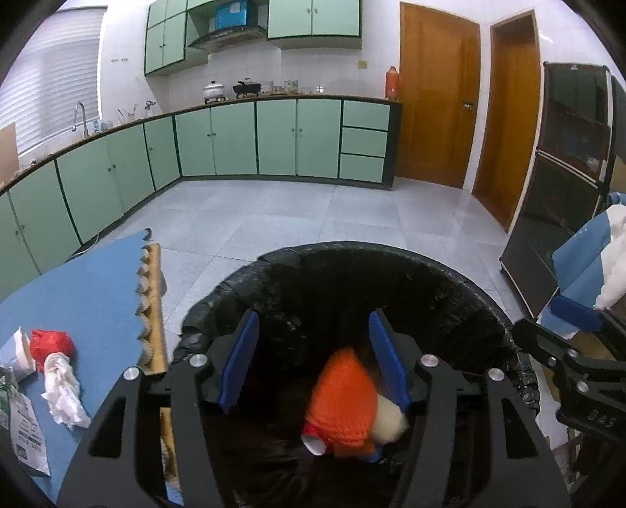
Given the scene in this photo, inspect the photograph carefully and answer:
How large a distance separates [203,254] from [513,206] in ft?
7.59

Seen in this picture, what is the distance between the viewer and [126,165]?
1419 mm

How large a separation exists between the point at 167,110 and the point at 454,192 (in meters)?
3.49

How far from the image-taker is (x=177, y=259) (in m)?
1.13

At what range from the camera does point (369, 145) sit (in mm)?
1759

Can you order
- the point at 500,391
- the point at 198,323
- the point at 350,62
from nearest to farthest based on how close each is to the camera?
the point at 500,391, the point at 198,323, the point at 350,62

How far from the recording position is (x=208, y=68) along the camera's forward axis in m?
1.92

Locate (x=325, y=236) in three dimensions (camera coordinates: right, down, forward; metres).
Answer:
(0.059, -0.109, 1.335)

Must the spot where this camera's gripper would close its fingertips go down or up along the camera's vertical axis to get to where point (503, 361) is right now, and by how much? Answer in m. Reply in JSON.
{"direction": "down", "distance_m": 0.074}

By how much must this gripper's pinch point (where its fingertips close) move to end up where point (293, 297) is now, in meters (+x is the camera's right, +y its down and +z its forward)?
(-0.025, 0.014, 0.150)

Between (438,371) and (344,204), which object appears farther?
(344,204)

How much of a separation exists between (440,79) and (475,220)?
4.878 ft

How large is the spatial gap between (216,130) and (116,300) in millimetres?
2165

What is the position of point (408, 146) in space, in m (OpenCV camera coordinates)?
(0.962, -1.132, 2.169)

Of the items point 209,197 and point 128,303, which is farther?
point 209,197

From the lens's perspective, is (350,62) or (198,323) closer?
(198,323)

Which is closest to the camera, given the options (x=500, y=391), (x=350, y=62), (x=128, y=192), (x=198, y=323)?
(x=500, y=391)

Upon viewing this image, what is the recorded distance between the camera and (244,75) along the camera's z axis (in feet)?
6.43

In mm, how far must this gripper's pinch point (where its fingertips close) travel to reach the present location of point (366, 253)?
176

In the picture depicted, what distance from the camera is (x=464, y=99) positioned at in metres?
1.72

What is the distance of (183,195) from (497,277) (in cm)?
244.0

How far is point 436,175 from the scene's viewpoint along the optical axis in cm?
227.7

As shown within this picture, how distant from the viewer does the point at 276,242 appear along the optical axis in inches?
49.90

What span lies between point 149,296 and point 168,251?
1.14 m

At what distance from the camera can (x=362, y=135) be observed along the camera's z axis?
1.72 meters

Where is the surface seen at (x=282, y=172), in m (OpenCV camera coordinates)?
(-0.287, -0.741, 2.038)

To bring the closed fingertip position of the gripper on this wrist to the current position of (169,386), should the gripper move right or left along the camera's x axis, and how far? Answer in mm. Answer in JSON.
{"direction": "left", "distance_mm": 48}
